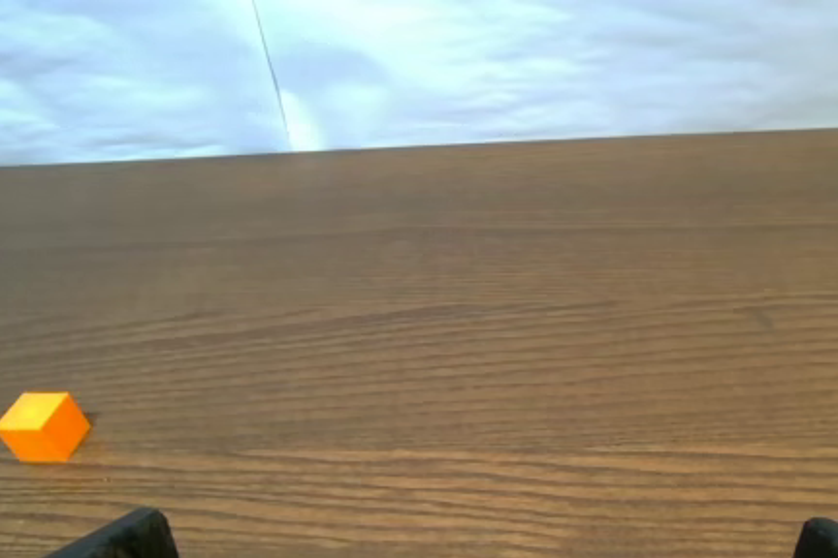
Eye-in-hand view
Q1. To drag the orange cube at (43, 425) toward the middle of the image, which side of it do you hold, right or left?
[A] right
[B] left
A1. A

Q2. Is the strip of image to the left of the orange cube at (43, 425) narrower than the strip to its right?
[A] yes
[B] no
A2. A

